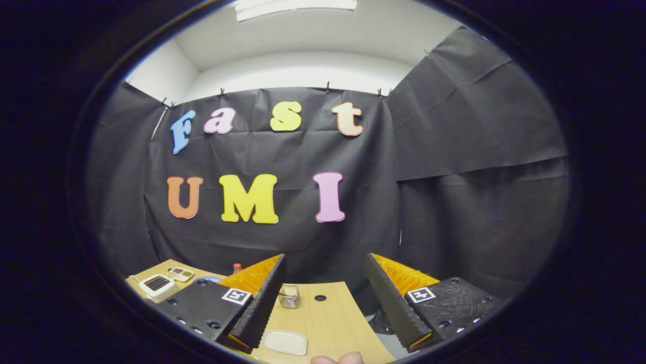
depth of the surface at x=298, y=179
89.2 centimeters, roughly.
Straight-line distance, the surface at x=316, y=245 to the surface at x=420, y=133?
Straight line: 89.3 centimeters.
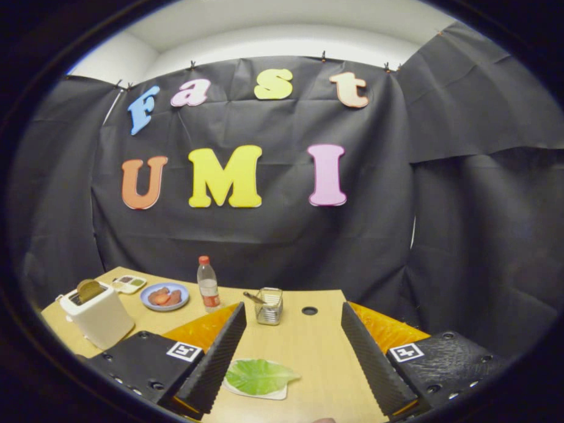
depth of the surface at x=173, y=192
87.9 centimeters, roughly.
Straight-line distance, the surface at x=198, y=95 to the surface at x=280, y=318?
Straight line: 123.7 centimeters.
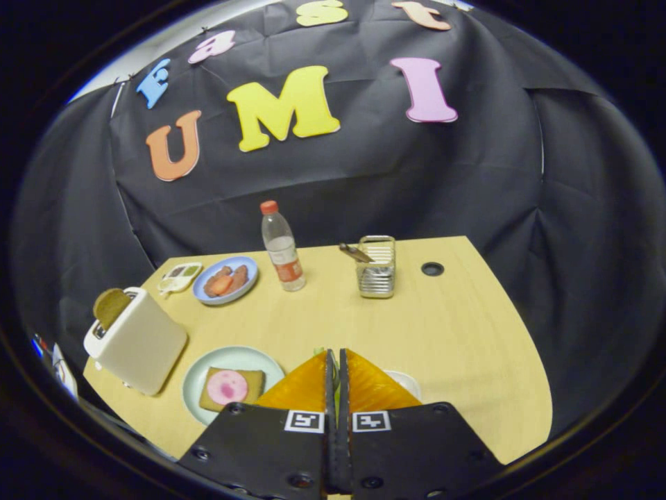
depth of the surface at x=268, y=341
38.6 centimeters, roughly.
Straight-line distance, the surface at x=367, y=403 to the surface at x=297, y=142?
Straight line: 76.2 centimeters.
